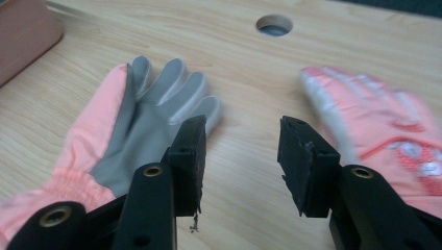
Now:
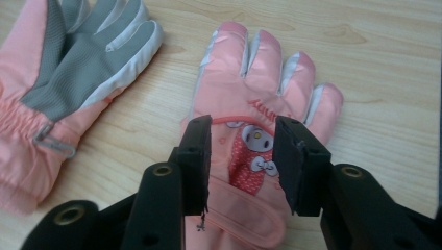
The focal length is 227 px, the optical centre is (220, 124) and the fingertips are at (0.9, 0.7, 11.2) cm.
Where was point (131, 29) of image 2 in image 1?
[194, 103]
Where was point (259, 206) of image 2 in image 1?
out of view
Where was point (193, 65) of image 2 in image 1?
[247, 141]
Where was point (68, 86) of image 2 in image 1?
[133, 161]
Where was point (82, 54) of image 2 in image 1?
[148, 127]
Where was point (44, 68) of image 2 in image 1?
[113, 139]
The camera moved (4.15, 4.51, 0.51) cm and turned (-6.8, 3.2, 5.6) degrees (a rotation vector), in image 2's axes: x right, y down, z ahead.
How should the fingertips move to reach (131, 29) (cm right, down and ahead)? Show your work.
Same point in image 1: (194, 103)
Lens distortion: small
Corrected for the turn = (194, 103) rotated by (6.8, -3.2, -5.6) degrees = (177, 79)
Shift in y = 79 − 29 = 50 px
Pixels from centre = 79 − 124 = -45 px
Depth = (focal length × move down − pixels from centre × move ahead) / shift = (227 × 4.51 − (-45) × 0.51) / 50 = (1023.77 − (-22.95)) / 50 = 1046.72 / 50 = 20.9 cm
Right of the camera = (x − centre x) × depth / focal length = (131 − 220) × 20.9 / 227 = -8.2 cm
Down from the camera = (y − centre y) × depth / focal length = (29 − 124) × 20.9 / 227 = -8.7 cm
From the fingertips = (right, down, depth) − fingertips = (-8.2, -8.7, 20.9) − (0.9, 0.7, 11.2) = (-9.1, -9.4, 9.7) cm
Would closing now pinch that exact spot? no
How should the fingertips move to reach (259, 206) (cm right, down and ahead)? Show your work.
Same point in image 1: out of view, so can't triangulate
Depth by eye ≈ 13.6 cm
Right of the camera = (x − centre x) × depth / focal length = (259 − 220) × 13.6 / 227 = 2.3 cm
Down from the camera = (y − centre y) × depth / focal length = (206 − 124) × 13.6 / 227 = 4.9 cm
From the fingertips = (right, down, depth) − fingertips = (2.3, 4.9, 13.6) − (0.9, 0.7, 11.2) = (1.4, 4.2, 2.4) cm
Would closing now pinch that exact spot? no
